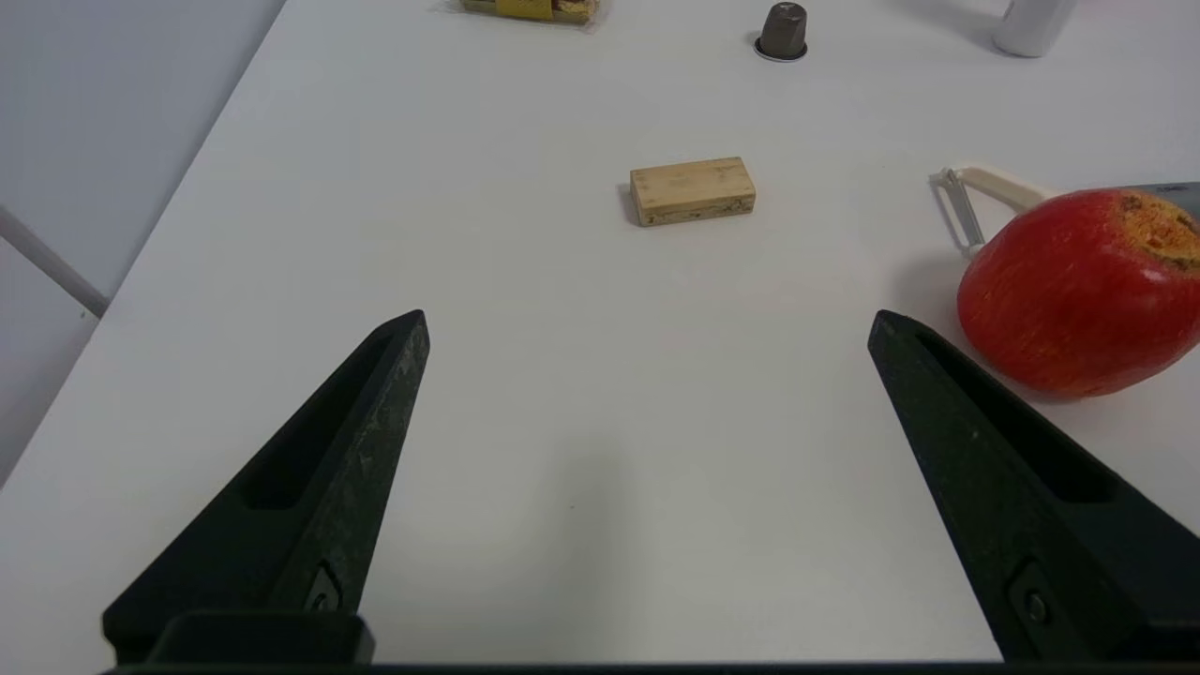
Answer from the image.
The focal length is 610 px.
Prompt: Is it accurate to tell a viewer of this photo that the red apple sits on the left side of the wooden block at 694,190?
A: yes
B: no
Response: B

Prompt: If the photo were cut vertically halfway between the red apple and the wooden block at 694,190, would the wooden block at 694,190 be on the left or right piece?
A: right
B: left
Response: B

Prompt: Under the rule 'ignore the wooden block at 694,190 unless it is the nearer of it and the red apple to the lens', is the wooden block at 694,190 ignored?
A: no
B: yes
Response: B

